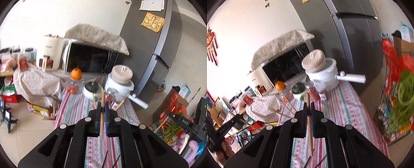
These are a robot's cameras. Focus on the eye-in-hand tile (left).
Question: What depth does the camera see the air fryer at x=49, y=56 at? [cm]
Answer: 49.3cm

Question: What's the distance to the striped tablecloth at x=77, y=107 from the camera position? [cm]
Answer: 50.5cm

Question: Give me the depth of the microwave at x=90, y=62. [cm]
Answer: 65.4cm

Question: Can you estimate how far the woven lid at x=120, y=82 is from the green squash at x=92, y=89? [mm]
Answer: 210mm

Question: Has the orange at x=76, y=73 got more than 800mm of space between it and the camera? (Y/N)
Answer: N

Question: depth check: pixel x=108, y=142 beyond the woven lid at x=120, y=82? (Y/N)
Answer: N

